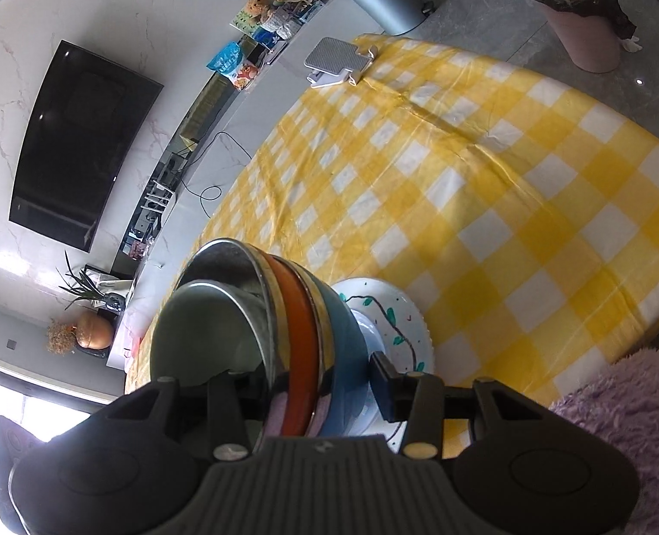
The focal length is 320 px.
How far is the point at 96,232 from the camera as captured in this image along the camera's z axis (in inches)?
65.64

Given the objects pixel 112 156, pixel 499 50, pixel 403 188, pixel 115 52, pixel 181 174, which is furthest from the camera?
pixel 181 174

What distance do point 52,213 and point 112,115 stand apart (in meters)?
0.768

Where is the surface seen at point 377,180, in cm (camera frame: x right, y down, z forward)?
(4.5, -8.2, 29.6)

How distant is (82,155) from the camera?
4.351 ft

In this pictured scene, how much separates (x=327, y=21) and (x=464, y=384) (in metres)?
1.599

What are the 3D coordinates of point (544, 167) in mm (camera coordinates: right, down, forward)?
(144, -69, 174)

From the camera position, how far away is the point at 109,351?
2.165 m

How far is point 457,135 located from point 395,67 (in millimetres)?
182

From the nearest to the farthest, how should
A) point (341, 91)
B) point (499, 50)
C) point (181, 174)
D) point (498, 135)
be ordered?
point (498, 135) → point (341, 91) → point (499, 50) → point (181, 174)

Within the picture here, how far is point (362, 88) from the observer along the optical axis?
0.380 m

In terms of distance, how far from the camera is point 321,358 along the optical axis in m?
0.105

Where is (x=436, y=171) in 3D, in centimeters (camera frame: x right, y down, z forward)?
(8.6, -7.8, 24.3)

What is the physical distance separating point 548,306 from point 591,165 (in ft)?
0.322

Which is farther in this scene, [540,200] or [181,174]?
[181,174]

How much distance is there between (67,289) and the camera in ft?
5.647

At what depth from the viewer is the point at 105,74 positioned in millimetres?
1105

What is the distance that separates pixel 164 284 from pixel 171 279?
0.070 metres

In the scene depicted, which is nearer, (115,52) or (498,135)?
(498,135)

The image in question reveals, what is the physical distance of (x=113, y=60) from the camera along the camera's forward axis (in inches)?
44.40

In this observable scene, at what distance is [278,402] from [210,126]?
1843 millimetres

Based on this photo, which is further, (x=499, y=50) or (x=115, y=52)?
(x=115, y=52)

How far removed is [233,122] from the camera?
55.57 inches
